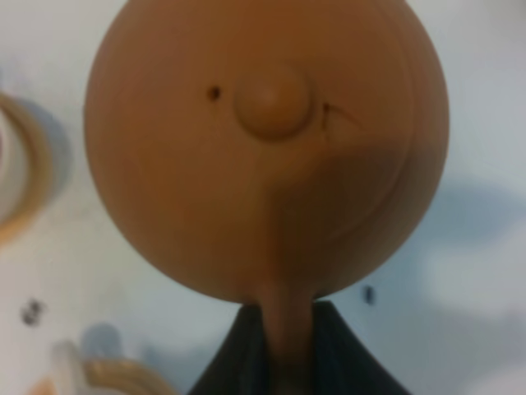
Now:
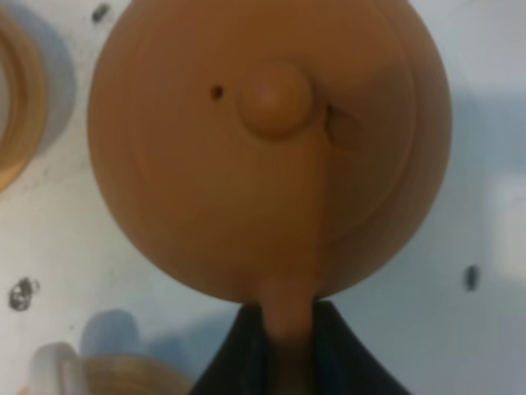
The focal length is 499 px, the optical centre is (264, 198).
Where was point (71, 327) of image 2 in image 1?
[71, 336]
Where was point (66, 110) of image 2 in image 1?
[65, 175]
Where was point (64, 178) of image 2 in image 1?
[64, 225]
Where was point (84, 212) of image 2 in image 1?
[79, 249]
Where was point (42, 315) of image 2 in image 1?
[48, 328]
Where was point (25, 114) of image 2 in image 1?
[37, 179]
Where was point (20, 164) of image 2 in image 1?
[32, 216]
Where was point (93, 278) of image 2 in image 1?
[87, 298]
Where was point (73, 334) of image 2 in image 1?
[72, 341]
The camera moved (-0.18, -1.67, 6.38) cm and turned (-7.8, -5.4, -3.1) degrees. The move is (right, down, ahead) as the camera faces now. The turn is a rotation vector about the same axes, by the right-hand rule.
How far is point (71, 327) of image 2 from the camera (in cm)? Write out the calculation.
Same point in image 1: (71, 336)
Lens distortion: small
Without the rotation = (71, 336) rotated by (7.8, 5.4, 3.1) degrees = (123, 253)
Parallax in y = 253 - 327 = -74 px
Pixels from centre = 253 - 198 = 55 px
Depth = (focal length * move down - pixels from centre * move ahead) / parallax = (499 * (-1.67) - 55 * 6.38) / (-74) = (-833.33 - 350.9) / (-74) = -1184.23 / (-74) = 16.0 cm
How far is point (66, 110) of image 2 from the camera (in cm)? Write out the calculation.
Same point in image 1: (65, 175)
Lens distortion: small
Without the rotation = (65, 175) rotated by (7.8, 5.4, 3.1) degrees = (118, 99)
Parallax in x = 118 - 66 = 52 px
Pixels from centre = 118 - 264 = -146 px
Depth = (focal length * move right - pixels from centre * move ahead) / parallax = (499 * (-0.18) - (-146) * 6.38) / 52 = (-89.82 - (-931.48)) / 52 = 841.66 / 52 = 16.2 cm
